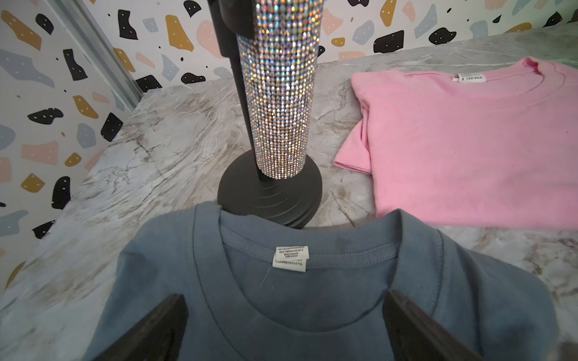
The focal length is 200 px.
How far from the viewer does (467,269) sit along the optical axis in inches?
4.81

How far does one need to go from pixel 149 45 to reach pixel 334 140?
1.228 ft

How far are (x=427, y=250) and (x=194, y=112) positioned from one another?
0.355m

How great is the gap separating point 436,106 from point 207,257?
29.5 cm

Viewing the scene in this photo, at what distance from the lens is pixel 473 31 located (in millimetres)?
388

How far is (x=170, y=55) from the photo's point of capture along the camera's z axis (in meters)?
0.381

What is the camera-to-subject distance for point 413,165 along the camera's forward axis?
199 millimetres

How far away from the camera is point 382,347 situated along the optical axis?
0.118 meters

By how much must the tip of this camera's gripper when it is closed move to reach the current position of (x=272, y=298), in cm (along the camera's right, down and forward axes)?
(-1.0, 2.3, 4.7)

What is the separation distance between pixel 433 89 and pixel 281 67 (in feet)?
0.886

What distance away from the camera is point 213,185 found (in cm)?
23.5

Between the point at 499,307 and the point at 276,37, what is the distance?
165 millimetres

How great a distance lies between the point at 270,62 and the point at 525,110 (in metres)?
0.298

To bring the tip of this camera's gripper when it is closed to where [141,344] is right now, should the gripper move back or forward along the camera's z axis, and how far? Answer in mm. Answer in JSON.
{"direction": "back", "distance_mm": 31}

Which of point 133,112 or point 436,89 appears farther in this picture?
point 133,112

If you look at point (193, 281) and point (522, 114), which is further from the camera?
point (522, 114)

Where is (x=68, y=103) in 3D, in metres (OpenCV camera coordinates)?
(-0.329, -0.118, 0.306)

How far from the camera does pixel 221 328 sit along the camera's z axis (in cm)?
13.3

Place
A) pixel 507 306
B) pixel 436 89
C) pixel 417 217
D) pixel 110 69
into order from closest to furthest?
1. pixel 507 306
2. pixel 417 217
3. pixel 436 89
4. pixel 110 69

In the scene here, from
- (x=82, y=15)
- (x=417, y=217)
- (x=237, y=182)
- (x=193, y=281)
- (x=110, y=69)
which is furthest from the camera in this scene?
(x=110, y=69)

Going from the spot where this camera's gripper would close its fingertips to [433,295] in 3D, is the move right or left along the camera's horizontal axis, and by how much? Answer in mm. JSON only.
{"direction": "right", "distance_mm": 91}

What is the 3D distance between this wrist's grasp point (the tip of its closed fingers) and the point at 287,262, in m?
0.058

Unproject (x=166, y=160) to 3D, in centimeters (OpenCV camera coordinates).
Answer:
(-16.1, -3.2, 27.2)

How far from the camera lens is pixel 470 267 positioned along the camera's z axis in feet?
0.397

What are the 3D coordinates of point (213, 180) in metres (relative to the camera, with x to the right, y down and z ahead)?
(-0.086, -0.006, 0.239)

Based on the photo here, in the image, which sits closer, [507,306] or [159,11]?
[507,306]

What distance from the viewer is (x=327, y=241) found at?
0.523 ft
